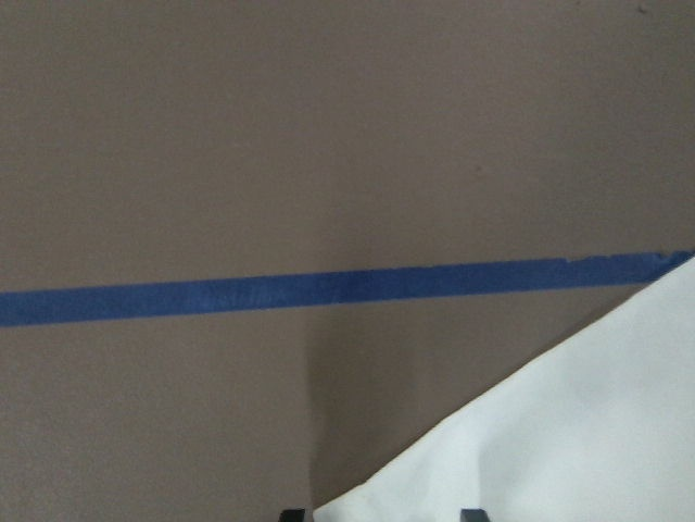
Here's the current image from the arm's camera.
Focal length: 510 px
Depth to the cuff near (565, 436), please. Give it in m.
0.163 m

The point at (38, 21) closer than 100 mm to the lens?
no

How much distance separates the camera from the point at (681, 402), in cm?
16.6 cm

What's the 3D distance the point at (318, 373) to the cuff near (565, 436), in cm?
8.2 cm

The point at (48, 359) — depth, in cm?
14.8 cm

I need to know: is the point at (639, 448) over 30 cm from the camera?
no

